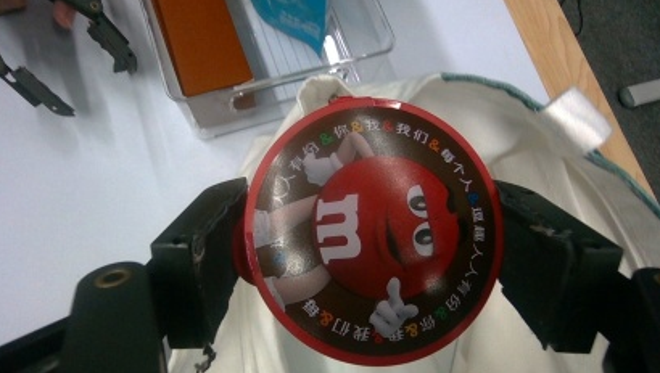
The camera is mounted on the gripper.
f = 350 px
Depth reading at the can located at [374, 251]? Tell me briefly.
8.6 cm from the camera.

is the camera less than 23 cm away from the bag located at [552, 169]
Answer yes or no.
yes

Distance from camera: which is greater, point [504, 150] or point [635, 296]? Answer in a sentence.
It would be point [504, 150].

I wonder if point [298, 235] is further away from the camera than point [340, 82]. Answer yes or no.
no

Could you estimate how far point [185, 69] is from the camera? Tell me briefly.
About 23.1 cm from the camera.

